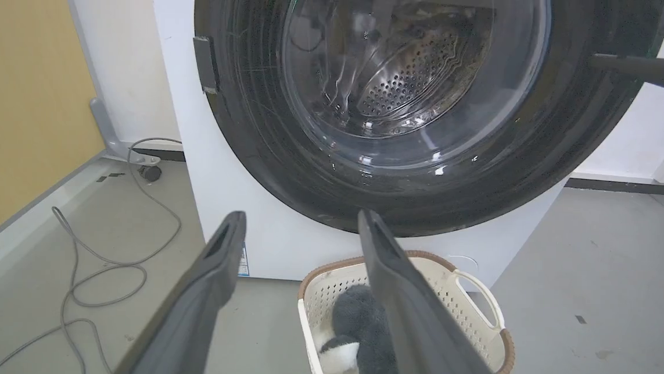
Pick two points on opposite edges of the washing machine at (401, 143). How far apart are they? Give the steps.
True size ≈ 56.7 cm
Endpoints: (183, 143), (599, 143)
Size in the image = 599 - 183 = 416 px
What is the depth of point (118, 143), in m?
0.982
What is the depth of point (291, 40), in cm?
36.0
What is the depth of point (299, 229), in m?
0.525
